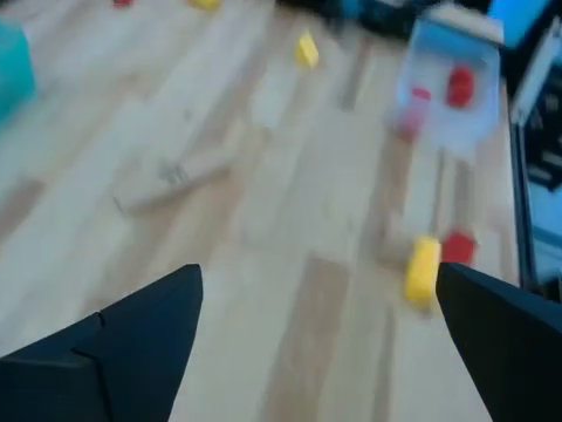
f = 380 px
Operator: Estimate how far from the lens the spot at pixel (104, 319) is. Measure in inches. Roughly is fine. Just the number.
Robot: 3
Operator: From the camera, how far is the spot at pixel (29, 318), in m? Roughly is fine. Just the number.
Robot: 0.31
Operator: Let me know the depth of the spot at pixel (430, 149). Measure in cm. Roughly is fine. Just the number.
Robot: 51
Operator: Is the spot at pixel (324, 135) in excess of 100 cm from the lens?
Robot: No.
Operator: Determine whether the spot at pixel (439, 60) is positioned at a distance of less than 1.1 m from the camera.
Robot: Yes.
